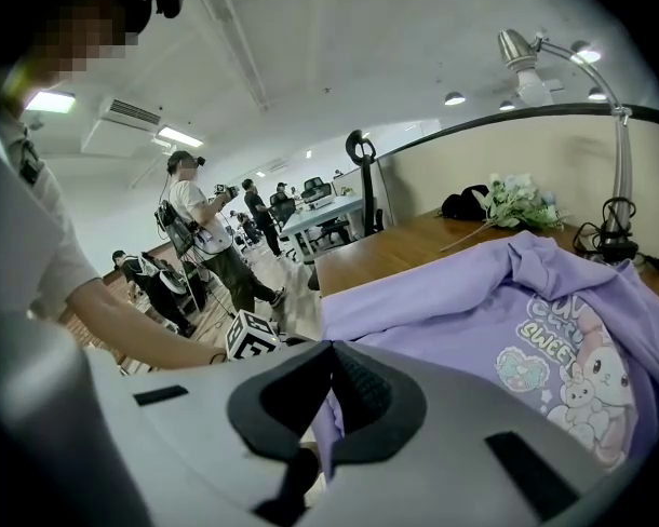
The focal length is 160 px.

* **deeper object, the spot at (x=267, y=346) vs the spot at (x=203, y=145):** spot at (x=203, y=145)
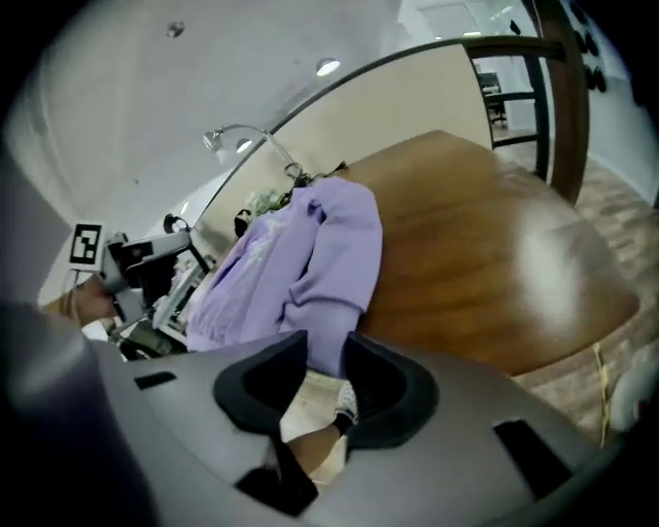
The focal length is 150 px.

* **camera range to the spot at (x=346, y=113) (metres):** 0.392
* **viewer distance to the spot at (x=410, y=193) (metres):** 0.193
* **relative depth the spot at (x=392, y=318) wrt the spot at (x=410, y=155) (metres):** -0.198
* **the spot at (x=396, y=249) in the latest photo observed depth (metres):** 0.141
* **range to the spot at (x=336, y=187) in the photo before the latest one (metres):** 2.502
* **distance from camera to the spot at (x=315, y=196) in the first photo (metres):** 2.490
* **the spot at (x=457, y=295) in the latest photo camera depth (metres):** 0.083
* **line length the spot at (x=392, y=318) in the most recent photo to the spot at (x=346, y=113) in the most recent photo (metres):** 0.586
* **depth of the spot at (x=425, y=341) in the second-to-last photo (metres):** 0.154
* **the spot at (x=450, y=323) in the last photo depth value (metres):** 0.076
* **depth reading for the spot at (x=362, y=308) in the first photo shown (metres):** 0.256
